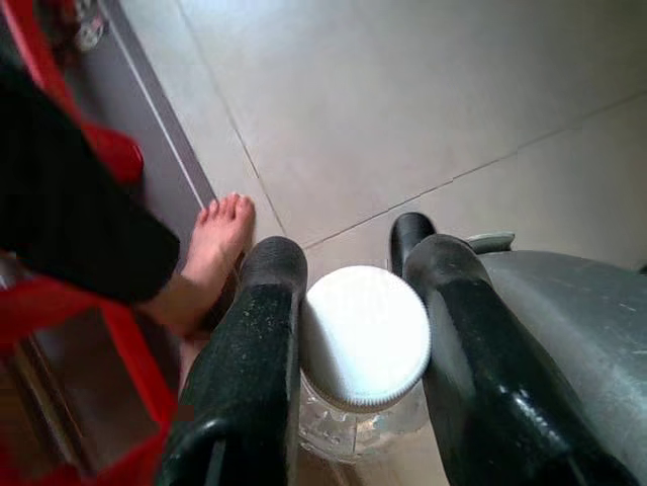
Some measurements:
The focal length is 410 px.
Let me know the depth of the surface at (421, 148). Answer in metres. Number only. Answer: 0.617
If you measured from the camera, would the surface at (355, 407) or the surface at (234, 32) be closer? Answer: surface at (355, 407)
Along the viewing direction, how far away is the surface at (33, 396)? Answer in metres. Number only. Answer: 0.761
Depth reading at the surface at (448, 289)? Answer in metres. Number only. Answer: 0.075
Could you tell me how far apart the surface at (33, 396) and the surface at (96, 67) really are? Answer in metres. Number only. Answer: 0.612
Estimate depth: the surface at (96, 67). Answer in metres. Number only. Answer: 0.706
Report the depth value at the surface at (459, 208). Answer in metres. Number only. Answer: 0.614
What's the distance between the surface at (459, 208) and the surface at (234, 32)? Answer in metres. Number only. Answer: 0.450
